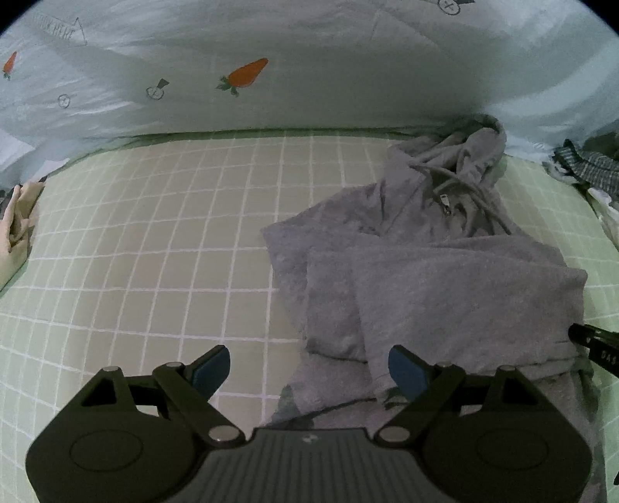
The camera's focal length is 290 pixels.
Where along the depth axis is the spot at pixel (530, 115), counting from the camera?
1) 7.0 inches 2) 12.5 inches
2) 12.5 inches
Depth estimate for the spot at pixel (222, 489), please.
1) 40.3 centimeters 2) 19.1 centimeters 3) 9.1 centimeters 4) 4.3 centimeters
4) 4.3 centimeters
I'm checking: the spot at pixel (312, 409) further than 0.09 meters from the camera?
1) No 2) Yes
2) Yes
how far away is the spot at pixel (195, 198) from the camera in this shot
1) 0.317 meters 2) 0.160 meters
1) 0.317 meters
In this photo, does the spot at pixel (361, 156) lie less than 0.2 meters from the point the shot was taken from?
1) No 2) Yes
1) No
